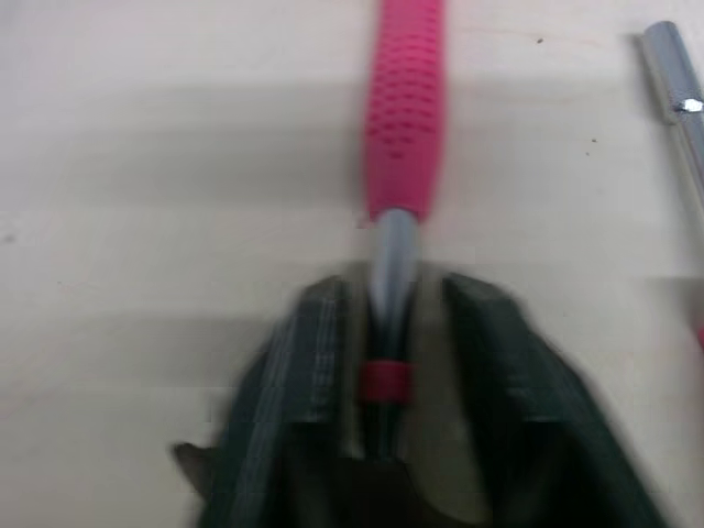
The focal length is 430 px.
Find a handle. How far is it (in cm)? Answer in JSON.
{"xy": [407, 94], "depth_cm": 11.2}
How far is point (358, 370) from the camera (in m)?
0.096
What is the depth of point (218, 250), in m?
0.115
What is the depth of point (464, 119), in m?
0.127
